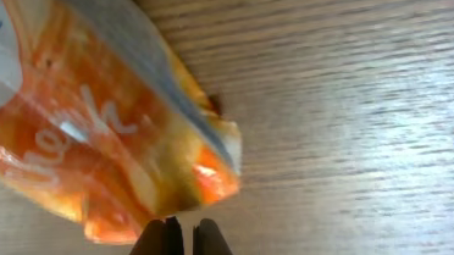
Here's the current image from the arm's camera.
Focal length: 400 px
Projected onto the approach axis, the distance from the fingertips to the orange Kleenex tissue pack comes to 1.6 cm.
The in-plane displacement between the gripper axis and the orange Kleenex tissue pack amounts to 1.1 cm to the left and 1.5 cm up.
